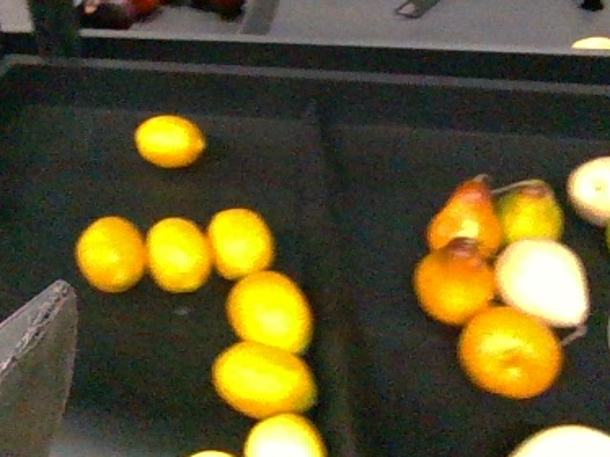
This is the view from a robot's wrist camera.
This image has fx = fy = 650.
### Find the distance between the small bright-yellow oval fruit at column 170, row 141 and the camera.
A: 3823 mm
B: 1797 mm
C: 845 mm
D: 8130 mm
C

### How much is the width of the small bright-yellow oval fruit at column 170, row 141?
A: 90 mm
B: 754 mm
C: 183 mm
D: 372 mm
A

